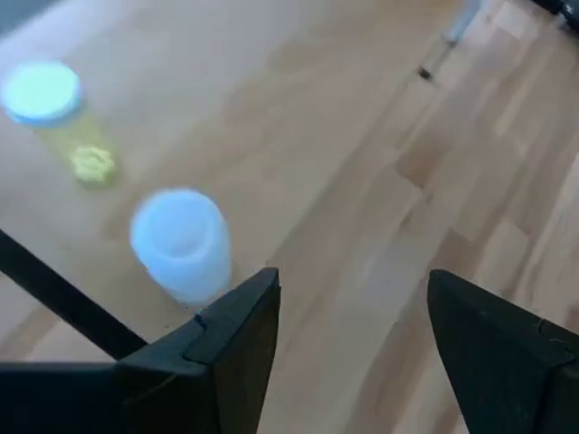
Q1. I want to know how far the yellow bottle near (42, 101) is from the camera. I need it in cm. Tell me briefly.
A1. Somewhere near 14.0 cm.

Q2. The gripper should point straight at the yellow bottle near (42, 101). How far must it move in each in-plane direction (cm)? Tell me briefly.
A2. Approximately 11.3 cm to the left and 4.8 cm up.

